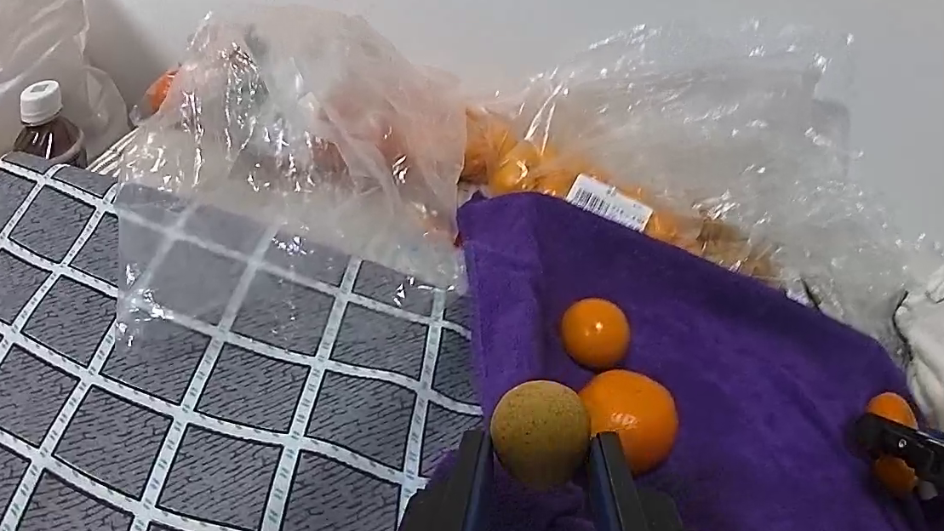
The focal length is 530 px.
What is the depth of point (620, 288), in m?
0.31
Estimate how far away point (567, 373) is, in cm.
23.5
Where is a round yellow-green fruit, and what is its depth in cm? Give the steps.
Location: (540, 435)
Edge pixels: (525, 383), (559, 484)
Span in the image = √((559 - 525)² + (484 - 383)²) = 107 px
True span ≈ 2.4 cm
Depth = focal length × true span / span in the image = 530 × 2.4 / 107 = 11.9 cm
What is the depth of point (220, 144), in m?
0.20
